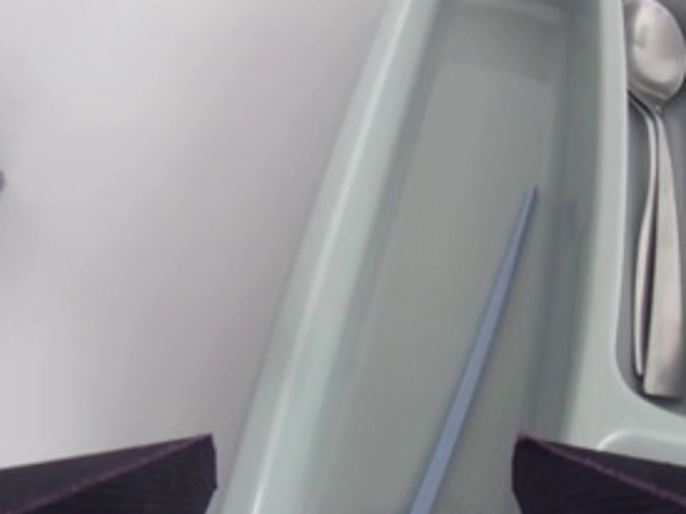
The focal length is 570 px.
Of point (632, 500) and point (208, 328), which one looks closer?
point (632, 500)

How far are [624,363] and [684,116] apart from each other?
0.425ft

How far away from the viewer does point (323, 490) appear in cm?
17.2

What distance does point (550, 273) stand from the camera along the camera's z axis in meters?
0.195

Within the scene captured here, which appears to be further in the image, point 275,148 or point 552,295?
point 275,148

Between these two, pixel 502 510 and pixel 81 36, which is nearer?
pixel 502 510

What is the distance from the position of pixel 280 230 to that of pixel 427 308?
66mm

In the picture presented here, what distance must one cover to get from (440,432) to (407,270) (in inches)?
2.39

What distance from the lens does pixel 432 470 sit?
6.75 inches

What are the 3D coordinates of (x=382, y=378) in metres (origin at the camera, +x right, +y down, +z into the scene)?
(0.013, 0.041, 0.189)

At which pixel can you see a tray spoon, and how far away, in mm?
[657,180], 210 mm

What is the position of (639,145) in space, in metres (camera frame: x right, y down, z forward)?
(0.129, -0.051, 0.222)

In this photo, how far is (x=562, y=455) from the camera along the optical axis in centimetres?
8.4

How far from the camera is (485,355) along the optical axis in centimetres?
18.8

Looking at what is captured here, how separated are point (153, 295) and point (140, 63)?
14.2cm

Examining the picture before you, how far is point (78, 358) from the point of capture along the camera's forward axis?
204 mm

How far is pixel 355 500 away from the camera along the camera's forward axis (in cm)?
17.0

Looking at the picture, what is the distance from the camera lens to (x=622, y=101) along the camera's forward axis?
175 millimetres

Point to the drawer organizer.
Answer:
(432,180)
